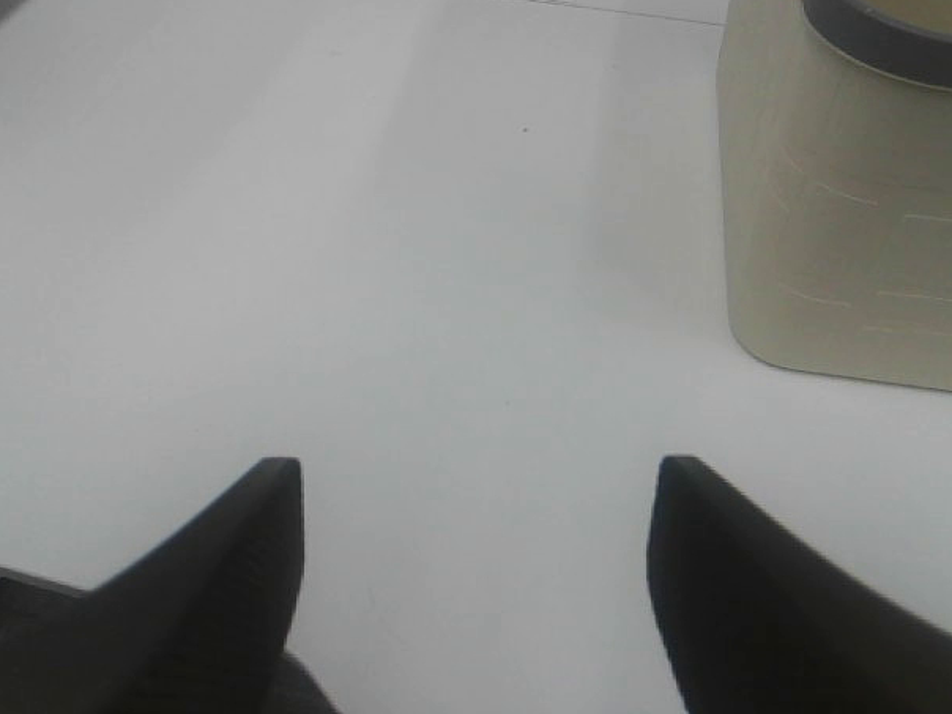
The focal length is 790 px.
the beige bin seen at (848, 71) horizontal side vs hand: Right.
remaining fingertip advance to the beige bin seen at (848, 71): 20 cm.
